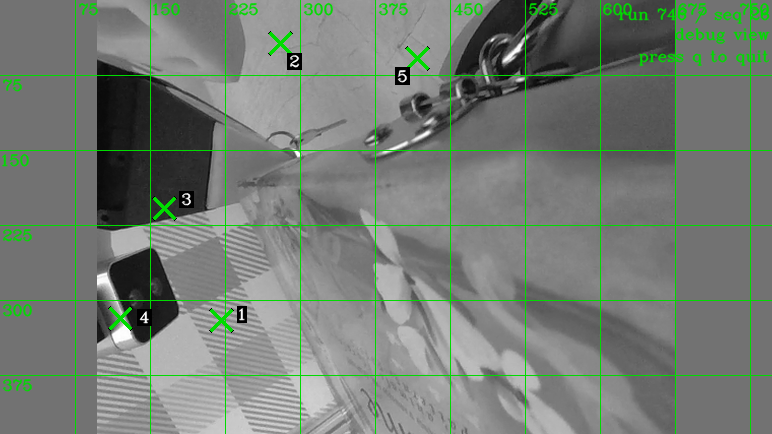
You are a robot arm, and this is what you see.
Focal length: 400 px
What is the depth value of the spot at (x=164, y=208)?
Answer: 158 millimeters or so.
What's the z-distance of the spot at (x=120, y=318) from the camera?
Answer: The spot at (x=120, y=318) sits about 179 millimeters away.
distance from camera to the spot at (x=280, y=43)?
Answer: 276 millimeters.
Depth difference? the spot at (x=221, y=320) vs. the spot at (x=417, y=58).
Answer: 480 millimeters farther.
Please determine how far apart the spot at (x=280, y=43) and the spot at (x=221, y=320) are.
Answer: Looks like 504 millimeters.
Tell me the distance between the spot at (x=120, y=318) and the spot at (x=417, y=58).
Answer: My estimate is 174 millimeters.
